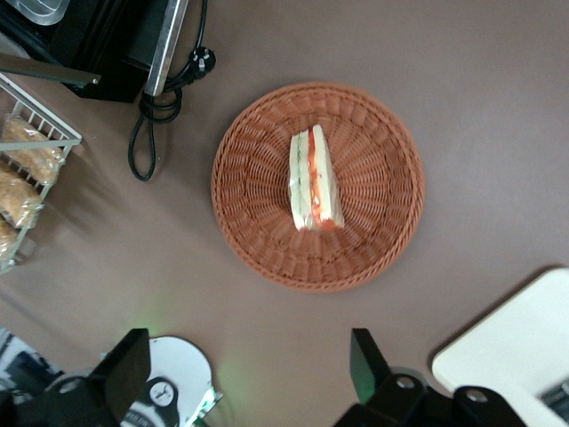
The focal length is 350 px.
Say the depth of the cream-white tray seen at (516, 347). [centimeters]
54 centimetres

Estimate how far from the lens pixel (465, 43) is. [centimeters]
45 centimetres

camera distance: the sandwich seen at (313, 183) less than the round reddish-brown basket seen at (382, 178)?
Yes

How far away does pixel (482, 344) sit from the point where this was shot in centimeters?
55 centimetres

